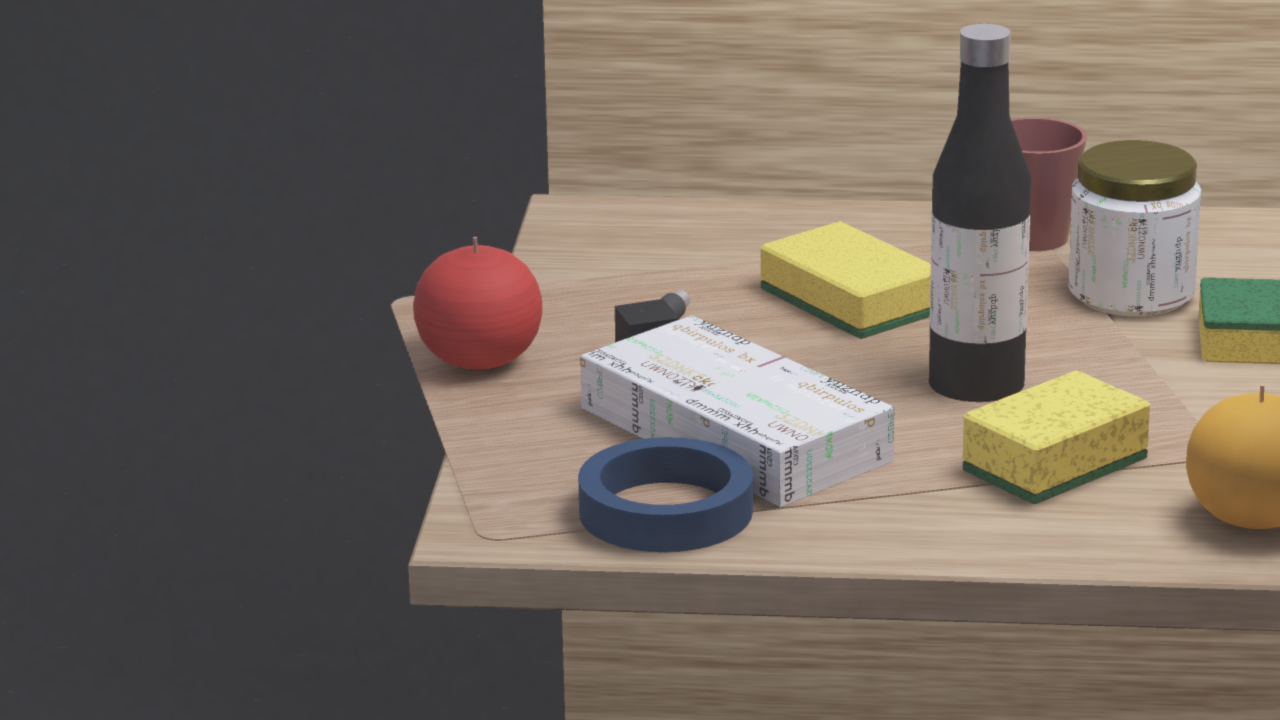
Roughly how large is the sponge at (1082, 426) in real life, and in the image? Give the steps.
Real size ≈ 11.4 cm
Endpoints: (966, 471), (1146, 402)
Apparent size = sqrt((1146 - 966)^2 + (471 - 402)^2) = 193 px
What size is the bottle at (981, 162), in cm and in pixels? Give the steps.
Real size ≈ 23.6 cm
Endpoints: (976, 401), (985, 24)
Apparent size = sqrt((985 - 976)^2 + (401 - 24)^2) = 377 px
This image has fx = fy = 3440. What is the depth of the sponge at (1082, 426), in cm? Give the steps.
Depth = focal length * real size / apparent size = 3440 * 11.4 / 193 = 203.2 cm
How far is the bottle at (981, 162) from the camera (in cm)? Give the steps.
Depth = focal length * real size / apparent size = 3440 * 23.6 / 377 = 215.3 cm
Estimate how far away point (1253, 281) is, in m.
2.223
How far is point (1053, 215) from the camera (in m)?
2.336
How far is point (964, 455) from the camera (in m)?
2.038
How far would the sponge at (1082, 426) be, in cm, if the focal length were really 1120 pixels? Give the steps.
Depth = focal length * real size / apparent size = 1120 * 11.4 / 193 = 66.2 cm
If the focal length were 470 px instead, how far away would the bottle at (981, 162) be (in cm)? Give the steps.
Depth = focal length * real size / apparent size = 470 * 23.6 / 377 = 29.4 cm
